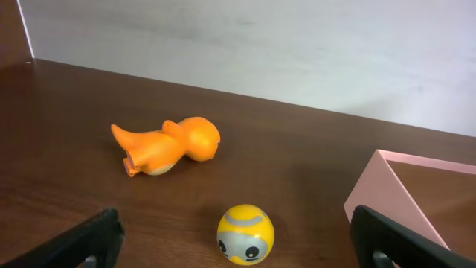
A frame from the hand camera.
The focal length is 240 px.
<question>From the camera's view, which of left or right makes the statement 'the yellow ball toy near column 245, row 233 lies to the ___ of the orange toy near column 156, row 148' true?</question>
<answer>right</answer>
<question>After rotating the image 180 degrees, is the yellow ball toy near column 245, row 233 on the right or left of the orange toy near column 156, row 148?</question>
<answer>left</answer>
